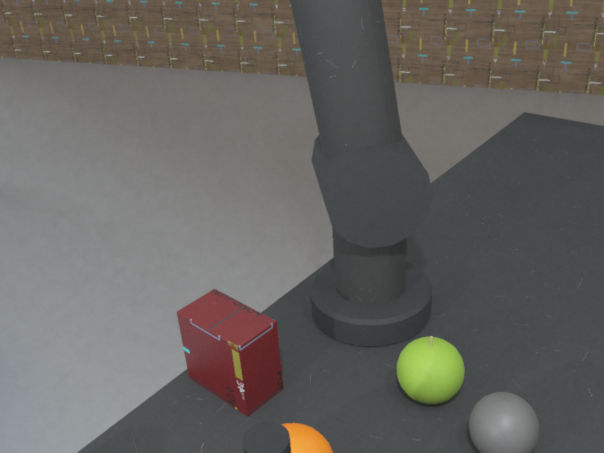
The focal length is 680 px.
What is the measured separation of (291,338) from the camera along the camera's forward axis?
2.388 ft

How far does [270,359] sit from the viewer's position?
24.83 inches

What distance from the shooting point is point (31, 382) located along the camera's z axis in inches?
69.11

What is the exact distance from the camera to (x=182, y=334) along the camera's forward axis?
0.654 meters

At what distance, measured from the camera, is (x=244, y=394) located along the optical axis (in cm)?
61.8

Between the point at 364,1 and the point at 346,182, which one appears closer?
the point at 364,1

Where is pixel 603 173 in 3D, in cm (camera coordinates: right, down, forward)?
(45.8, -8.0, 102.1)

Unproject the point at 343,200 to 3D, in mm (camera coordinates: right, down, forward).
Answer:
(39, -24, 628)

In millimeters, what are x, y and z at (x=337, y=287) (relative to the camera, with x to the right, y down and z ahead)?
(38, 65, 732)

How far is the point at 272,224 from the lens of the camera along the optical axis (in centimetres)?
239.9

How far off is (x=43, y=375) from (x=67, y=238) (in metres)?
0.731

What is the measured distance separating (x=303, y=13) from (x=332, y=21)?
2.8 cm

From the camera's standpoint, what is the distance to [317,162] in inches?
27.07

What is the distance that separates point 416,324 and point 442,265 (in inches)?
5.70

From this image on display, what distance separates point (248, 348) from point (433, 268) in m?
0.312

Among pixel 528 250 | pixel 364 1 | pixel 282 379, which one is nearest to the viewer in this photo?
pixel 364 1

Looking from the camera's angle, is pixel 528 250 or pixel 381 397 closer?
pixel 381 397

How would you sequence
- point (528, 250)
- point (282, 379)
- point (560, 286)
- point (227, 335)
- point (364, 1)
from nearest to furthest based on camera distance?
1. point (364, 1)
2. point (227, 335)
3. point (282, 379)
4. point (560, 286)
5. point (528, 250)

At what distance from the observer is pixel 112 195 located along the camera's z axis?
268.7 cm

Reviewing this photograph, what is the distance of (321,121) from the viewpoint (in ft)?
2.068

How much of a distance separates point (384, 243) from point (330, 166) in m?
0.091

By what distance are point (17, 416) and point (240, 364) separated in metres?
1.268

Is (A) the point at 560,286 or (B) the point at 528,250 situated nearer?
(A) the point at 560,286
